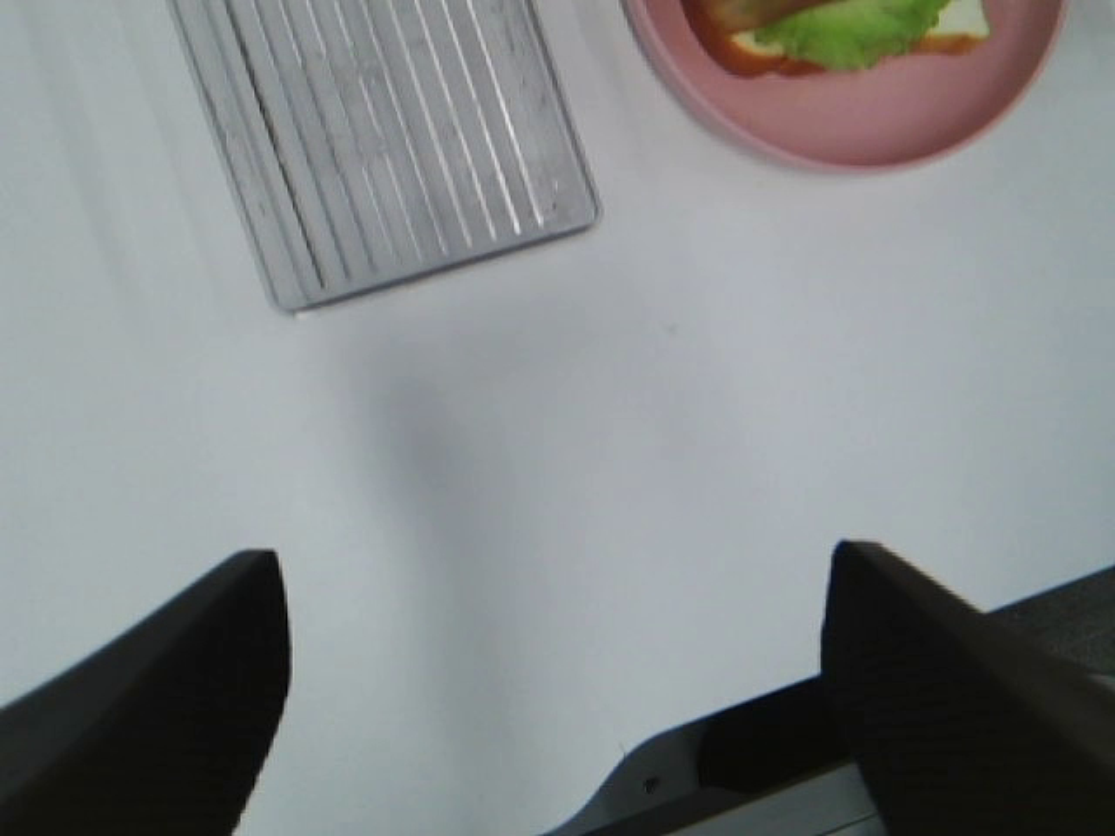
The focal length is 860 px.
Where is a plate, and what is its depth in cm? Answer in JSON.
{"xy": [903, 112], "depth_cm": 40.4}
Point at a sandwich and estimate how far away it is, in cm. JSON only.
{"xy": [753, 35], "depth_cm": 37.7}
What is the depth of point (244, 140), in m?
0.37
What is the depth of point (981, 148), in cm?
41.8
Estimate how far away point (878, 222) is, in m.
0.41
